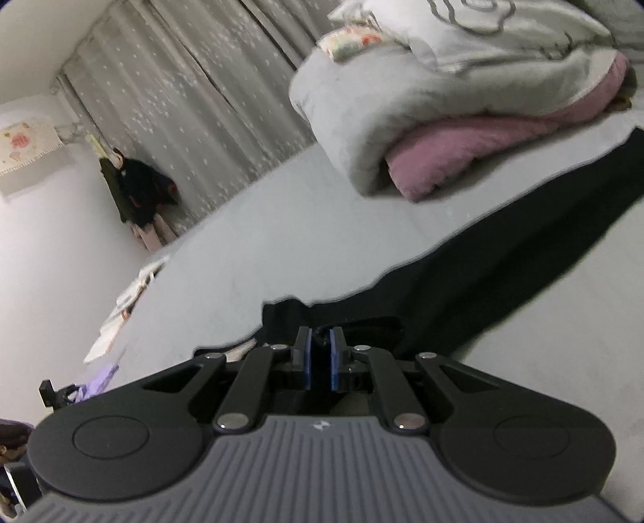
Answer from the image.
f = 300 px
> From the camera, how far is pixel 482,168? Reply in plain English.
Depth: 1.2 feet.
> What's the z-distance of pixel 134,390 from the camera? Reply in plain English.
I'd say 0.2 feet.
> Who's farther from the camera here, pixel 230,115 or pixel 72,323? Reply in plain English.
That's pixel 230,115.
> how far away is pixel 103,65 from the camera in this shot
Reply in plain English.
Roughly 5.6 feet from the viewpoint.
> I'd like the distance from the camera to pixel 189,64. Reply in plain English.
That's 5.9 feet.
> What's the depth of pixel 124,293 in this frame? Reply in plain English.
Its depth is about 4.3 feet.
